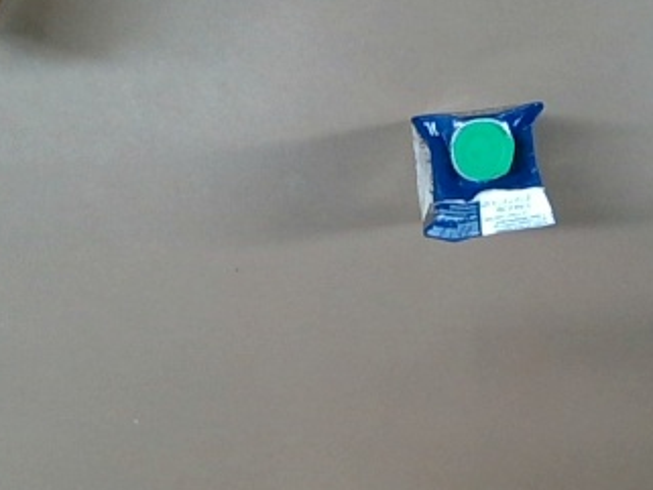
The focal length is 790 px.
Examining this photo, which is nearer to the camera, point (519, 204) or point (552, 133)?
point (519, 204)

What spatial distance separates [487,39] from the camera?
0.593 m

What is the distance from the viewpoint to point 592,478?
24.94 inches

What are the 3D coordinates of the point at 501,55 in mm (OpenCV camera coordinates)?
(133, -143, 593)

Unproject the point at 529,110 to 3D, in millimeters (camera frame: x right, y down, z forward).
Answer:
(109, -72, 418)

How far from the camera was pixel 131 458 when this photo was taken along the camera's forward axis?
67.0 centimetres

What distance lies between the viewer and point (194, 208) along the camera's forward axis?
2.080ft

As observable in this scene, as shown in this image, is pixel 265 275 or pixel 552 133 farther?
pixel 265 275

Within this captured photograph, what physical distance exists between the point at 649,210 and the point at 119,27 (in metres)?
0.430

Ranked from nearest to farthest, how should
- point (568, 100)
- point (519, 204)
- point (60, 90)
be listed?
1. point (519, 204)
2. point (568, 100)
3. point (60, 90)

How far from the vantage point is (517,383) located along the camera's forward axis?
2.060 ft

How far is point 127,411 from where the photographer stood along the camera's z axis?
0.664 meters

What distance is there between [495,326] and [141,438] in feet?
1.009

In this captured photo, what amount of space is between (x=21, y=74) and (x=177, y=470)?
33.9cm

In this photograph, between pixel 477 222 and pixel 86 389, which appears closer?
pixel 477 222

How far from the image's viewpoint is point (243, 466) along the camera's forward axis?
661 mm

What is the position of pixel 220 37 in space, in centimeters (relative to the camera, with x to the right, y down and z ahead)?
(-7.8, -15.5, 61.3)

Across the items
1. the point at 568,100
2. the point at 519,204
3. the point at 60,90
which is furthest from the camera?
the point at 60,90

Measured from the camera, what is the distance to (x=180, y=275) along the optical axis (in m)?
0.643

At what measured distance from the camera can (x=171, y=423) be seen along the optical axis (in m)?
0.662

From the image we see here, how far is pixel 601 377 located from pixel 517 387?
69 mm

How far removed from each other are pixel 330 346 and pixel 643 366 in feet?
0.839

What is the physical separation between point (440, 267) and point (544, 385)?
0.130m
